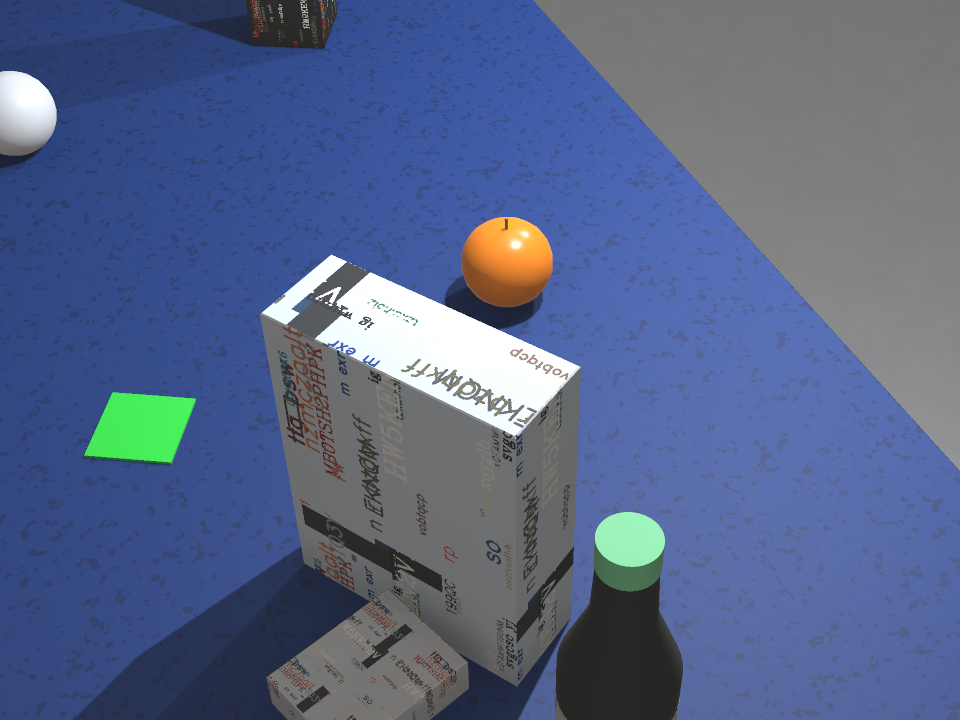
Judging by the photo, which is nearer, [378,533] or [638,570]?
[638,570]

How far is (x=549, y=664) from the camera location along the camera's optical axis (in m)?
0.816

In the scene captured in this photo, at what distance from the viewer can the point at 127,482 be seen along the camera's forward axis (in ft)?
3.044

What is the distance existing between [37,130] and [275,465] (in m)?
0.431

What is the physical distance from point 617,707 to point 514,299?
1.449ft

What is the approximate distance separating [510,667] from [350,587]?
12.1 cm

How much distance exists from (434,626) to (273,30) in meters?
0.709

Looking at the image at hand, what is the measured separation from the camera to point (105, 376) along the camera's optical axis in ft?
3.291

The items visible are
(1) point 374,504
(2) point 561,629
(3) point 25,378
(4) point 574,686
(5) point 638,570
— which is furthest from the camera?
(3) point 25,378

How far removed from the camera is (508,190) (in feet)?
3.792

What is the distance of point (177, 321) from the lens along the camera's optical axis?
3.429 ft

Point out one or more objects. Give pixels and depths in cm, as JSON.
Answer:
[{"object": "bottle", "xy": [621, 633], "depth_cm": 61.1}]

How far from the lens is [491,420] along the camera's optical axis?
0.666m

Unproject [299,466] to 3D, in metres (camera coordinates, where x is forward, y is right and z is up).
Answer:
(0.802, -0.105, -0.062)

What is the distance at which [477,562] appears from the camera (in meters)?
0.747

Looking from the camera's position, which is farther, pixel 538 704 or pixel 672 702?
pixel 538 704

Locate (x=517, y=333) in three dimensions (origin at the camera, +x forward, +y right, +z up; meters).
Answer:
(1.027, 0.028, 0.020)

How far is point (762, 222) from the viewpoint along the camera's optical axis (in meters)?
2.336
